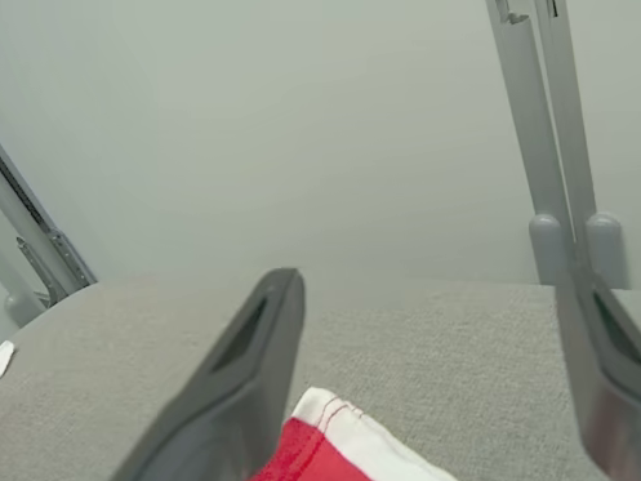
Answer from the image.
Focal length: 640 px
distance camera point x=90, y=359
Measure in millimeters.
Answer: 569 millimeters
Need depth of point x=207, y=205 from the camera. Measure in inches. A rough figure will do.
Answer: 42 inches
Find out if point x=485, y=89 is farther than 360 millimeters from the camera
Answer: yes
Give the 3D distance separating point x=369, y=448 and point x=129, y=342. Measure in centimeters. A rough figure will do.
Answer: 36 centimeters
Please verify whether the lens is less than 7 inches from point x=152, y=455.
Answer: yes
